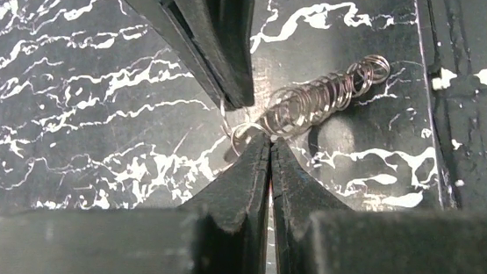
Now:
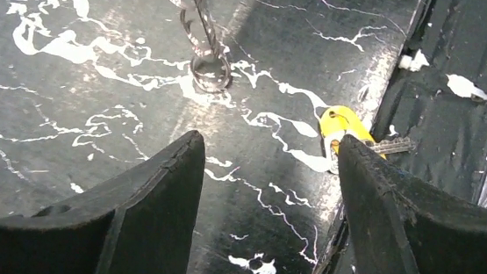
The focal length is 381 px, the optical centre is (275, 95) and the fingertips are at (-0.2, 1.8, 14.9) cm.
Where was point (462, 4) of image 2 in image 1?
[457, 11]
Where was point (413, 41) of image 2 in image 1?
[434, 64]
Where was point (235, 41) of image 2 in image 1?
[306, 142]
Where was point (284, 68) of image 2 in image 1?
[348, 142]
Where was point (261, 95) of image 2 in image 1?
[341, 170]
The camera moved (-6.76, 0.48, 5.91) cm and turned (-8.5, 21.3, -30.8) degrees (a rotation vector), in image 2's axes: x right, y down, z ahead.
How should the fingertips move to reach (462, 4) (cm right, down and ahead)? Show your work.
Match in image 1: (457, 11)
Lens distortion: small
Corrected for the turn = (457, 11) rotated by (8.5, -21.3, 30.8) degrees = (341, 27)
Shift in x = 341 − 462 = -121 px
Pixels from centre = 341 − 275 = 66 px
Depth = (focal length × move right − pixels from centre × move ahead) / shift = (381 × (-6.76) − 66 × 5.91) / (-121) = (-2575.56 − 390.06) / (-121) = -2965.62 / (-121) = 24.5 cm
Right of the camera ≈ 12.2 cm
Down from the camera ≈ -5.9 cm
From the fingertips = (right, down, depth) − fingertips = (12.2, -5.9, 24.5) − (-0.2, 1.8, 14.9) = (12.4, -7.7, 9.6) cm
Between the fingers? no
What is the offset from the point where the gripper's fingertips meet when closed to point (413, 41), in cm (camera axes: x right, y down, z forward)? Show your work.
Match in image 1: (434, 64)
Lens distortion: small
Corrected for the turn = (434, 64) rotated by (8.5, -21.3, 30.8) degrees = (299, 58)
Shift in x = 299 − 413 = -114 px
Pixels from centre = 299 − 275 = 24 px
Depth = (focal length × move right − pixels from centre × move ahead) / shift = (381 × (-6.76) − 24 × 5.91) / (-114) = (-2575.56 − 141.84) / (-114) = -2717.4 / (-114) = 23.8 cm
Right of the camera = (x − centre x) × depth / focal length = (413 − 275) × 23.8 / 381 = 8.6 cm
Down from the camera = (y − centre y) × depth / focal length = (41 − 95) × 23.8 / 381 = -3.4 cm
From the fingertips = (right, down, depth) − fingertips = (8.6, -3.4, 23.8) − (-0.2, 1.8, 14.9) = (8.8, -5.2, 8.9) cm
Between the fingers? no
